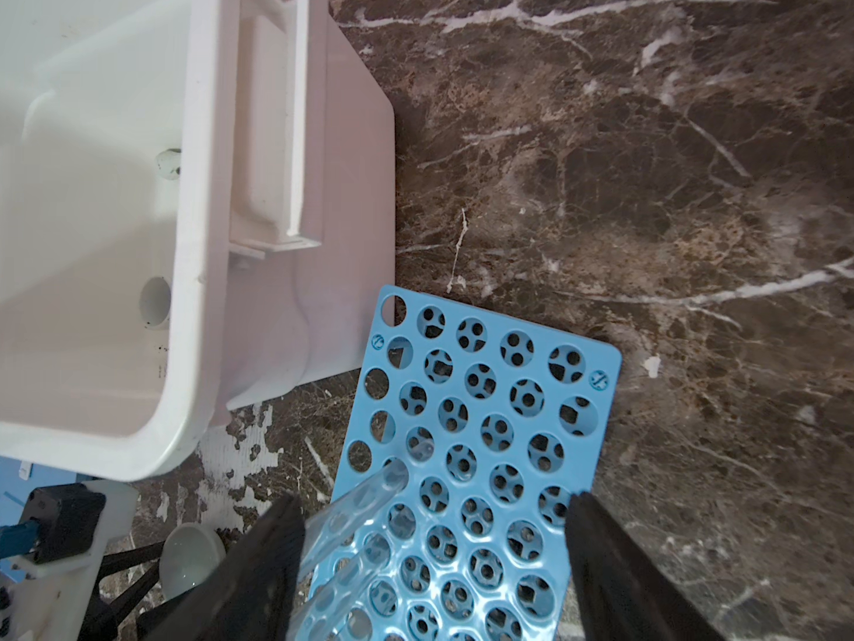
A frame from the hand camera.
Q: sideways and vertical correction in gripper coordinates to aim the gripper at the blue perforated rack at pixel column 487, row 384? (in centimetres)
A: 3.1 centimetres right, 4.4 centimetres down
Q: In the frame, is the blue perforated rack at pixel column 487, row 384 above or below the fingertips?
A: above
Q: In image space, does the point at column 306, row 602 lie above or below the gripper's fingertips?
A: below
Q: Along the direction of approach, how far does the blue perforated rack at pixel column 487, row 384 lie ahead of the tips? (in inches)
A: 3.9 inches
